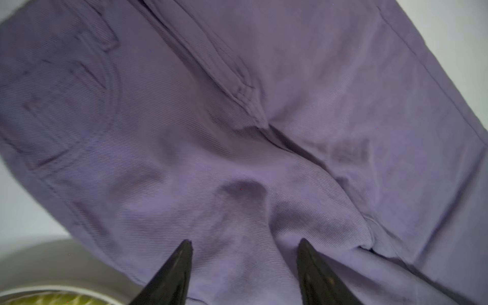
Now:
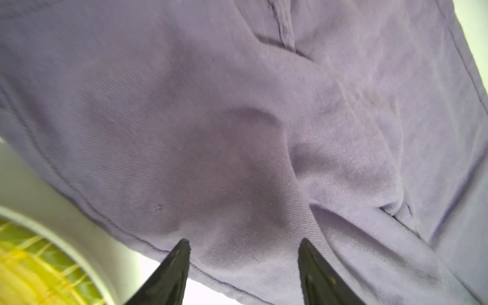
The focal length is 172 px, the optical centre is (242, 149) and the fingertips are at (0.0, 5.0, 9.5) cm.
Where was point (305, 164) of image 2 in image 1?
[284, 222]
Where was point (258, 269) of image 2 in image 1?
out of view
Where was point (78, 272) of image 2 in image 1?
out of view
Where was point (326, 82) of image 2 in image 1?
[292, 162]
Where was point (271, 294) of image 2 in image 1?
out of view
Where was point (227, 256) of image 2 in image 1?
[229, 300]
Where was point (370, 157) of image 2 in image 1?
[337, 212]
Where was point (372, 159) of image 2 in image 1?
[339, 213]
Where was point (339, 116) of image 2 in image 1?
[307, 185]
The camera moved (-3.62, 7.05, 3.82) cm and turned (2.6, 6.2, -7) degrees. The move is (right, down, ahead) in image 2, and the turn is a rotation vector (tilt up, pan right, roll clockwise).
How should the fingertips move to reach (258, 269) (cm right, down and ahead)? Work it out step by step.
Match in image 1: out of view, so can't triangulate
Depth: about 12.4 cm
Right of the camera: about 1.1 cm
Down from the camera: about 8.1 cm
From the fingertips = (right, down, depth) - fingertips = (1.1, 8.1, 12.4) - (0.0, 5.0, 9.5) = (1.1, 3.1, 2.9) cm
If I closed now, would that point be between the fingertips? no
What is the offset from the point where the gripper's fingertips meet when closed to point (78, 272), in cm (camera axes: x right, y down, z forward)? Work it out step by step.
Match in image 1: out of view, so can't triangulate
Depth: about 8.9 cm
Right of the camera: about -8.6 cm
Down from the camera: about 6.0 cm
From the fingertips = (right, down, depth) - fingertips = (-8.6, 6.0, 8.9) - (0.0, 5.0, 9.5) = (-8.6, 1.0, -0.6) cm
If I closed now, would that point be between the fingertips? no
